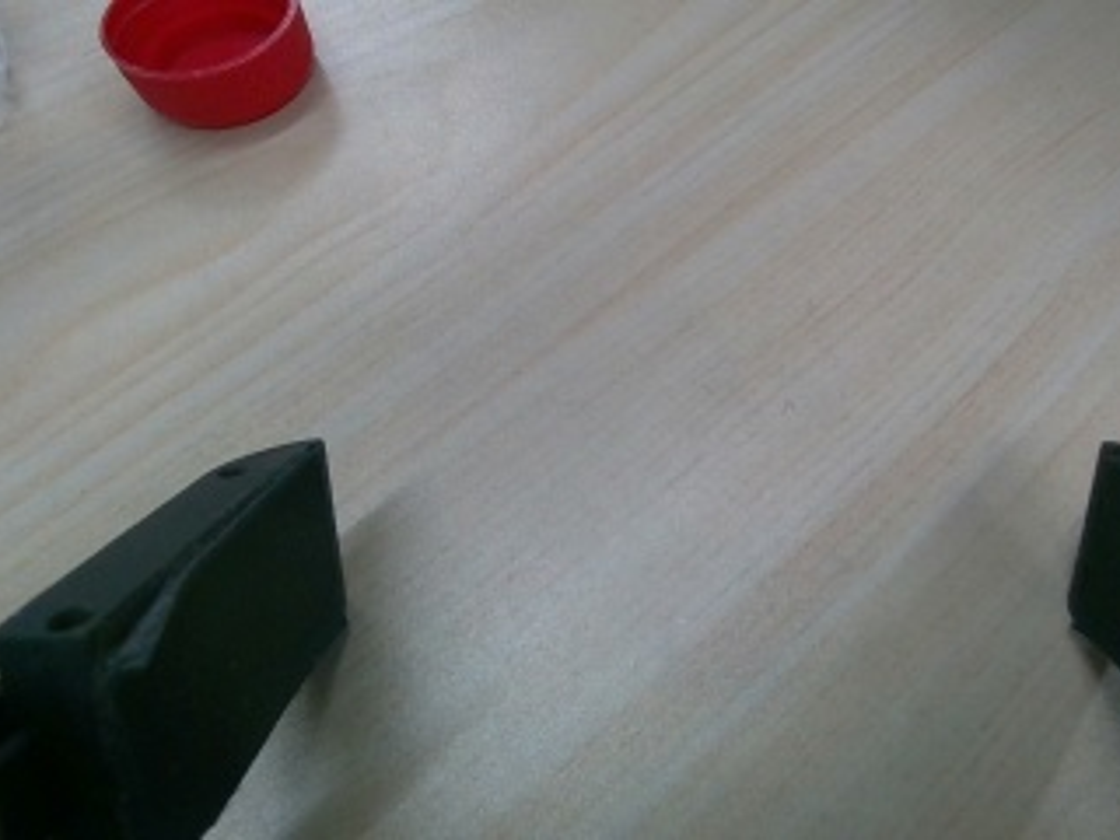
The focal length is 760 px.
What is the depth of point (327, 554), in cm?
8.0
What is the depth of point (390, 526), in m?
0.10
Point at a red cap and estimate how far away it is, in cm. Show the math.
Position in the image: (236, 78)
Endpoints: (117, 64), (309, 64)
Apparent size = 309 - 117 = 192 px
Physical size ≈ 3.2 cm
Depth = focal length × physical size / apparent size = 760 × 3.2 / 192 = 12.7 cm
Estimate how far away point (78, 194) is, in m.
0.13
